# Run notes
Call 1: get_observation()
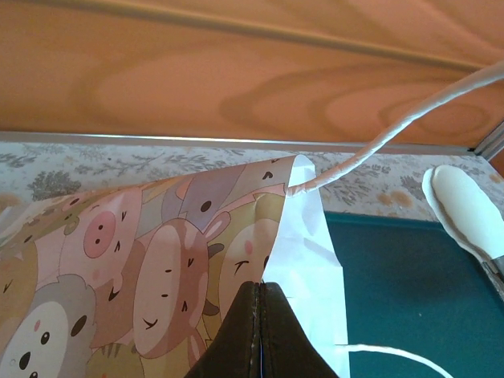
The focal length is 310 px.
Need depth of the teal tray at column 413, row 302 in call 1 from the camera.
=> 16.6 in.
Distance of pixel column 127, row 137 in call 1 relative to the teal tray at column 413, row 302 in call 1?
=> 19.2 in.
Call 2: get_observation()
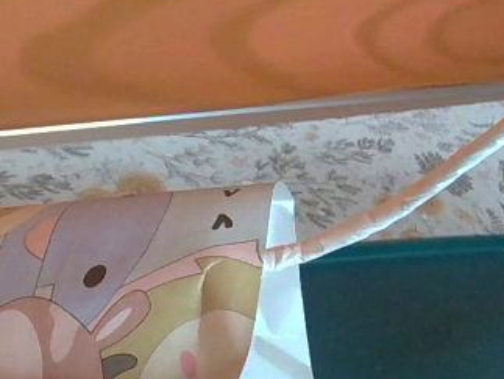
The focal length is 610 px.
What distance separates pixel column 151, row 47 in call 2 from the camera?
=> 20.7 in.
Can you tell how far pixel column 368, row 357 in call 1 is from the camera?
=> 14.1 in.
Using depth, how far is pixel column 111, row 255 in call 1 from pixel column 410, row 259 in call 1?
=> 17.4 in.
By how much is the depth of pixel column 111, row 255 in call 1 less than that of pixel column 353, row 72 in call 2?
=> 19.7 in.
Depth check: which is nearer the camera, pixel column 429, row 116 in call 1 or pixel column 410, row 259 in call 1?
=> Pixel column 410, row 259 in call 1.
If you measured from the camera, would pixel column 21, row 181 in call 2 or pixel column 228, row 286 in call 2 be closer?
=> Pixel column 228, row 286 in call 2.
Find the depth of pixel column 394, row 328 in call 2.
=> 17.3 in.
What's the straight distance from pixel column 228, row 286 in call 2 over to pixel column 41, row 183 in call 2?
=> 13.8 in.
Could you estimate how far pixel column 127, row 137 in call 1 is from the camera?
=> 19.6 in.
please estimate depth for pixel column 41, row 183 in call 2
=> 17.6 in.
